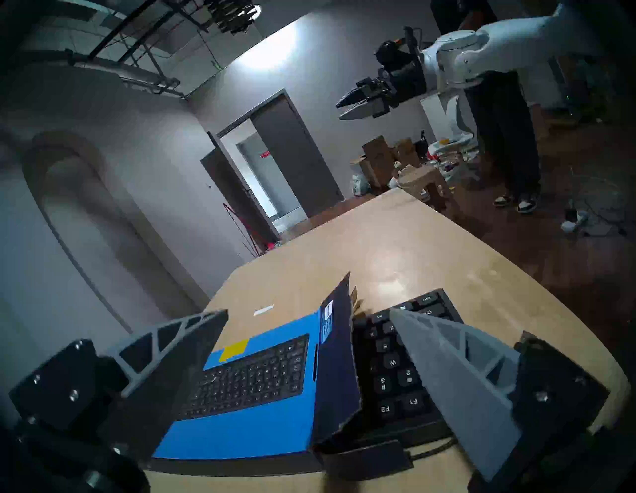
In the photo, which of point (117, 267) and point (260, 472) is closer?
point (260, 472)

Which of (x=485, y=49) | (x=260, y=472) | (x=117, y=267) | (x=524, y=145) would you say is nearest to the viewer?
(x=260, y=472)

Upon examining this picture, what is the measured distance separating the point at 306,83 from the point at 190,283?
358.0 cm

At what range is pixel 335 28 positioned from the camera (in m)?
3.397

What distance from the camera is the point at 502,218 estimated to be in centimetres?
149.2

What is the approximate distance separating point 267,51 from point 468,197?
386.8cm

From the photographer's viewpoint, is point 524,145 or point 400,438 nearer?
point 400,438

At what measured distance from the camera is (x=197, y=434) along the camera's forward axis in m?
0.201

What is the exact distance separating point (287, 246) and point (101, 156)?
83.10 inches

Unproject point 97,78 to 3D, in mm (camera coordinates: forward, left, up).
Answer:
(1882, 2217, 1711)

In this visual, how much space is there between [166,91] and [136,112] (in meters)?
1.541

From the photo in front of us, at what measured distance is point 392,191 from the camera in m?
0.663

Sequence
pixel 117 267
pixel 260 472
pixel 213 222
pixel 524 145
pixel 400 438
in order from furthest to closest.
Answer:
1. pixel 213 222
2. pixel 117 267
3. pixel 524 145
4. pixel 260 472
5. pixel 400 438

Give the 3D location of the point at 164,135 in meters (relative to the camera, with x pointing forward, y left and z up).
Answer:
(3.040, 2.022, 1.495)

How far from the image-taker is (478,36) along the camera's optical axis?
1.081 ft

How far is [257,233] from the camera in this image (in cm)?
423.3

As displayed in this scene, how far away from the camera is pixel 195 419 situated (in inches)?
8.72

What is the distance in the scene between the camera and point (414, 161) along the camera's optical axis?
3.440m

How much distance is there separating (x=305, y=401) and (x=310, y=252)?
0.412m

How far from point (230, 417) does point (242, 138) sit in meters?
6.055

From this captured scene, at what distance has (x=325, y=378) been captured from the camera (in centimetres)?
17.9

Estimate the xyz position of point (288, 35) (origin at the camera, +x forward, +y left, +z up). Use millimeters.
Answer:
(3496, 394, 3409)

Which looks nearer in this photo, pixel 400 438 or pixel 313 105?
pixel 400 438
